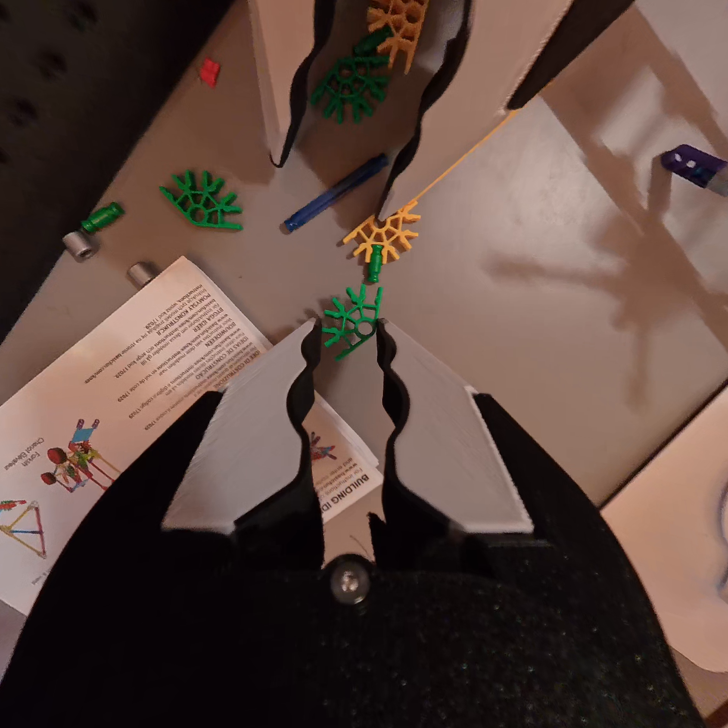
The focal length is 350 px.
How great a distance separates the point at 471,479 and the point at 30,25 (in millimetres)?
213

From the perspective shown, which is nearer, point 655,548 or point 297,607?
point 297,607

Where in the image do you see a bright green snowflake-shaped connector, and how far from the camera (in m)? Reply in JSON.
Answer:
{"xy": [354, 322], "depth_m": 0.150}

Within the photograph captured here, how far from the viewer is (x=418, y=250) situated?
17.2cm

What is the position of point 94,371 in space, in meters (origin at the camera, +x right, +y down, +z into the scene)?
(-0.121, 0.004, 0.152)

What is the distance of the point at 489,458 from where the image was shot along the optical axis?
3.04 inches

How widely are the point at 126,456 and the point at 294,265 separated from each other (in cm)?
12.3

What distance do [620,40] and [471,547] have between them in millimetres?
224

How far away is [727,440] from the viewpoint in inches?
8.05

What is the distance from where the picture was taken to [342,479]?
0.18 m

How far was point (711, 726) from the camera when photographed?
260mm

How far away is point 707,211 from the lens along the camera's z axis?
0.585ft

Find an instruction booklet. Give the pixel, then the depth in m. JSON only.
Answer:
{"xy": [74, 415], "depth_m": 0.156}

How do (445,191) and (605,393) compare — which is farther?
(605,393)

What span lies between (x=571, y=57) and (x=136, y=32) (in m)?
0.15

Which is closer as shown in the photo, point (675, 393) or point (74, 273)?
point (74, 273)

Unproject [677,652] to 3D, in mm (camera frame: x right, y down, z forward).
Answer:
(210, 194, 243)

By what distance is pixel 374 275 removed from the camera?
16.8 centimetres

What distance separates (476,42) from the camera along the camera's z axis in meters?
0.09
